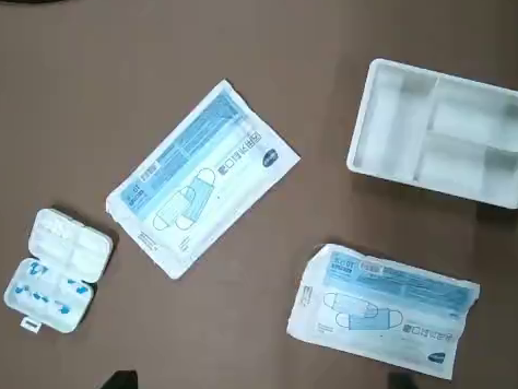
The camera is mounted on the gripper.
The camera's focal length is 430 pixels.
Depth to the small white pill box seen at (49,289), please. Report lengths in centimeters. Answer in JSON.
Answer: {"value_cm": 60.1}
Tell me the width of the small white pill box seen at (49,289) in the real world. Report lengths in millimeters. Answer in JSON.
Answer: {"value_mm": 107}
